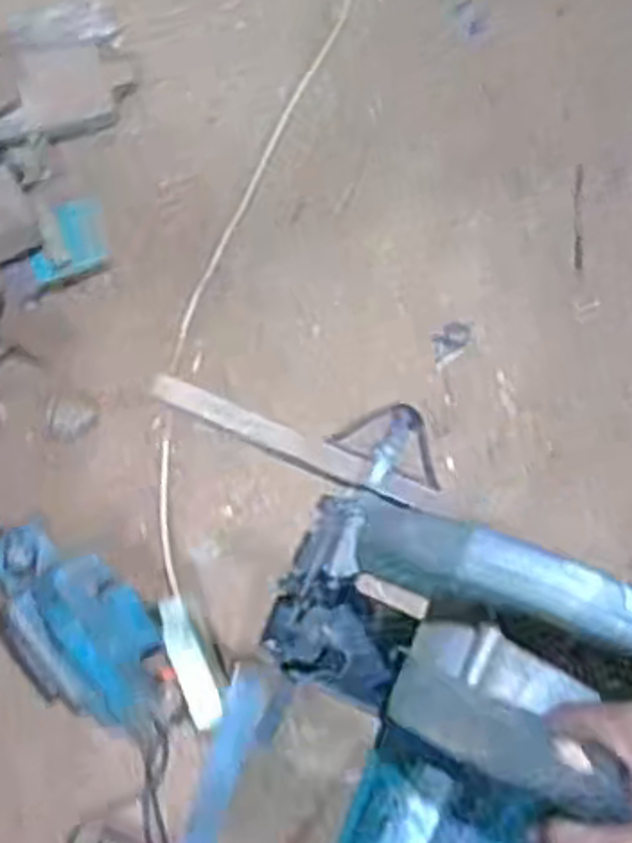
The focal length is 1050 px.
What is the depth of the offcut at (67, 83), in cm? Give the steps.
Endpoints: (19, 88), (113, 88)
True span ≈ 13.1 cm
Span in the image = 113 - 19 = 94 px
Distance from the camera = focal length · true span / span in the image = 1050 · 13.1 / 94 = 146.3 cm
